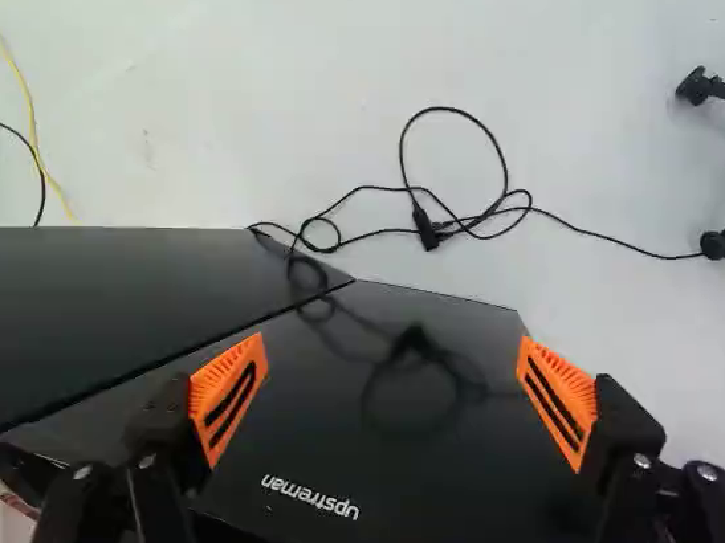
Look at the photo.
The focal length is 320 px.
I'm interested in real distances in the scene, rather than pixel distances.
The vector from point (43, 115) to point (593, 298) has a length of 210.8 cm.
Out of point (456, 299) and point (149, 150), the one further from the camera is point (149, 150).
The front-to-back separation from point (236, 292) back to point (98, 133) is 68.1 cm.
